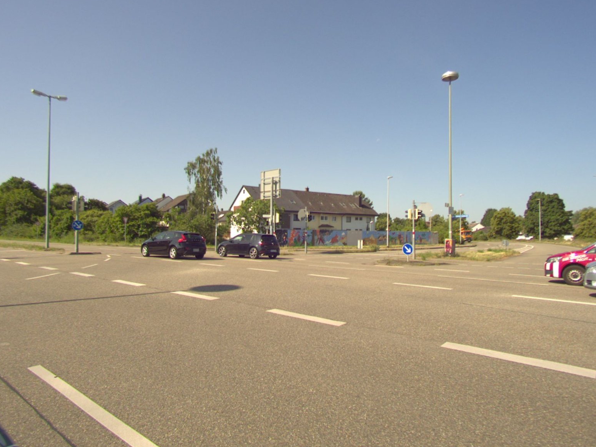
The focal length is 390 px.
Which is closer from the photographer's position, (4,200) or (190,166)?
(190,166)

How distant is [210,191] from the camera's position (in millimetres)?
55129

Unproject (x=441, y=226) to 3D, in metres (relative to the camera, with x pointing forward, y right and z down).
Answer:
(70.40, 25.74, 0.53)

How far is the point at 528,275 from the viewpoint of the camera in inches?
595

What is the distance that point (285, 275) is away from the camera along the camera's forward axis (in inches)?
479

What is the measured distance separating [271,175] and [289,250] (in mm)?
9267

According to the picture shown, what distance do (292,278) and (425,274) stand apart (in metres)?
5.94

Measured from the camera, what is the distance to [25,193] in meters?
74.5

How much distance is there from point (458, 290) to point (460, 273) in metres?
6.45

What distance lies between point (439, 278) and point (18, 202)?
3207 inches

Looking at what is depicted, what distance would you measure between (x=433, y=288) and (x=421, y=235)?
5523 centimetres

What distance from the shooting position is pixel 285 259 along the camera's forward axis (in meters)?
21.7

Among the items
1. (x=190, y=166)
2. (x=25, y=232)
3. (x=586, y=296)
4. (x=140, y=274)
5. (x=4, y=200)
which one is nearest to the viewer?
(x=586, y=296)

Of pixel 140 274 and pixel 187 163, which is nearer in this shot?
pixel 140 274

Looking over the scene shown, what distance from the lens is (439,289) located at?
9.79 metres

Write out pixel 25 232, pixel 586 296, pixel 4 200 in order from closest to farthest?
pixel 586 296, pixel 25 232, pixel 4 200

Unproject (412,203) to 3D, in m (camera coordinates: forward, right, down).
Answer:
(24.50, 7.15, -1.23)

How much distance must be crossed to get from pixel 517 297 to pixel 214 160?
153 feet

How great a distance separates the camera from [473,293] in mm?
9123

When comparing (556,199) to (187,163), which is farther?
(556,199)

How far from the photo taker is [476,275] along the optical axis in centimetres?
1465

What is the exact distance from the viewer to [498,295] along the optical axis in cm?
887

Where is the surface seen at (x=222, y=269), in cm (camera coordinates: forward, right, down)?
(1407, -278, 164)
